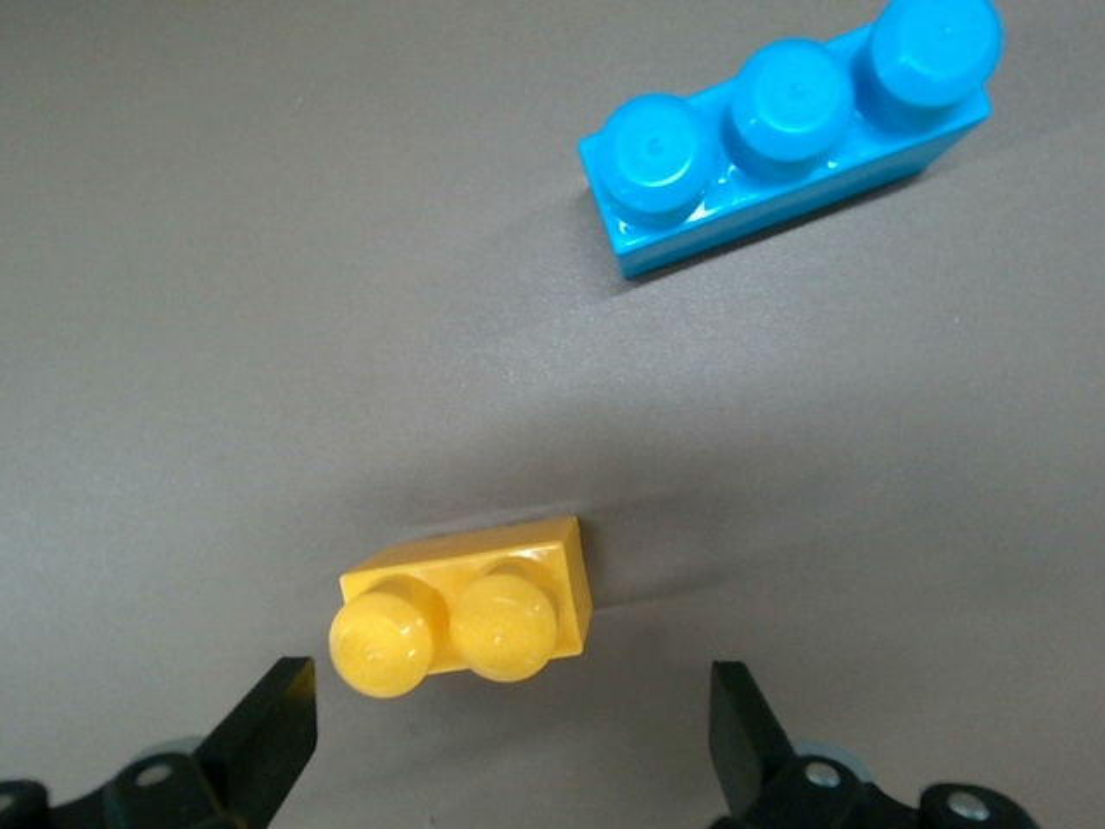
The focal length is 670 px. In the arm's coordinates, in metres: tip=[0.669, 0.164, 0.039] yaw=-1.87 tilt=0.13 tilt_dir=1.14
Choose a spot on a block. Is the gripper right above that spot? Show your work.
Block: at (463, 610)
Spot straight below the gripper: (516, 675)
Gap right in the image ≈ -0.011 m
Gap up in the image ≈ 0.019 m
Image right, in the arm's axes = (cos(yaw), sin(yaw)) = (cos(-1.87), sin(-1.87)) = (-0.295, -0.956)
Image up, in the arm's axes = (-sin(yaw), cos(yaw)) = (0.956, -0.295)
Move = gap right · image right + gap up · image up = -0.011 · (-0.295, -0.956) + 0.019 · (0.956, -0.295) = (0.021, 0.005) m
Goal = tip + move = (0.669, 0.164) + (0.021, 0.005) = (0.690, 0.169) m
Distance to move = √(0.021² + 0.005²) = 0.022 m
Lined up (within 0.02 m)? 0.022 ≥ 0.02, so no
